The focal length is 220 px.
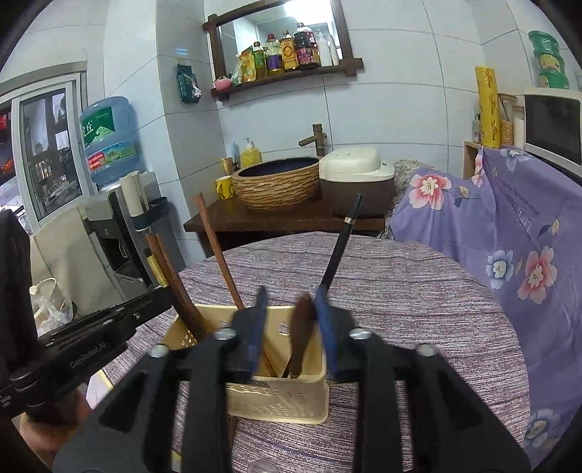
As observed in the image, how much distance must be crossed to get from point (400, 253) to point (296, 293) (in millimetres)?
244

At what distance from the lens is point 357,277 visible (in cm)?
42.0

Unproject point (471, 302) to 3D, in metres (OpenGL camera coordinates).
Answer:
(0.314, -0.118, -0.282)

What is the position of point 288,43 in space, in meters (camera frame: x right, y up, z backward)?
(-0.013, 0.856, -0.729)

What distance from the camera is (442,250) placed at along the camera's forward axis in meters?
0.550

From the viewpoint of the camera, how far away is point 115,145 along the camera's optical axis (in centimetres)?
66.1

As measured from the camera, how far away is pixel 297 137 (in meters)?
1.034

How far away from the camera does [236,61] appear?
950 mm

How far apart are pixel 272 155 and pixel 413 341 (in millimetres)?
1055

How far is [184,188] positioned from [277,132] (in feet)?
1.740

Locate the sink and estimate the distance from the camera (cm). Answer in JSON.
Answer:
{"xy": [276, 181], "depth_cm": 72.1}

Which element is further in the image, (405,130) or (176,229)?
(176,229)

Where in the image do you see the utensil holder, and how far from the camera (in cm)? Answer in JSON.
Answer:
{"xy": [280, 392], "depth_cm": 14.0}

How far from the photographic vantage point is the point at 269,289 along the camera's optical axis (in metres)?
0.437

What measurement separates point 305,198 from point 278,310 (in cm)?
63.3

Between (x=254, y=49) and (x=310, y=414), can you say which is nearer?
(x=310, y=414)

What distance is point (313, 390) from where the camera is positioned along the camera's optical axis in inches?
5.14

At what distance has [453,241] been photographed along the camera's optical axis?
1.732 ft

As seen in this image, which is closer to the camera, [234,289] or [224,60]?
[234,289]
